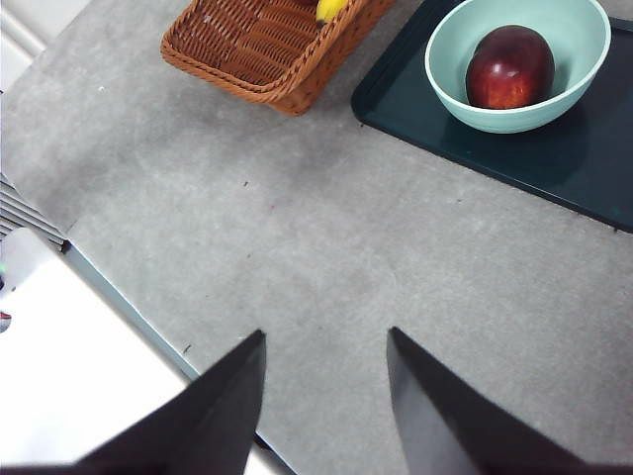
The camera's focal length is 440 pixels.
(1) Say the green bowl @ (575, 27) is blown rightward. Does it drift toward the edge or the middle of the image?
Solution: the edge
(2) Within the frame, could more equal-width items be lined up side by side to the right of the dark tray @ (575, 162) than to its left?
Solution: no
